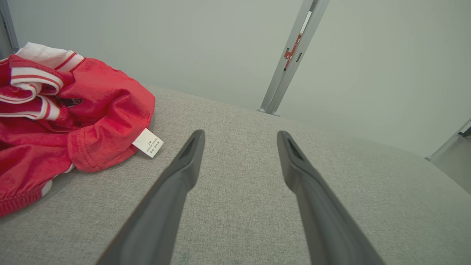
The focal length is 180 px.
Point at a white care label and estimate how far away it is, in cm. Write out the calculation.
Location: (148, 142)
Endpoints: (138, 135), (158, 150)
Size in the image = √((158 - 138)² + (150 - 135)²) = 25 px
Real size ≈ 3.1 cm
Depth = focal length · real size / size in the image = 180 · 3.1 / 25 = 22.3 cm
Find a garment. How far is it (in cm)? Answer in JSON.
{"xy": [77, 108], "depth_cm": 21.3}
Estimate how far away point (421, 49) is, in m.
0.641
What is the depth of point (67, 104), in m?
0.216
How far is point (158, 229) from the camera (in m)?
0.057
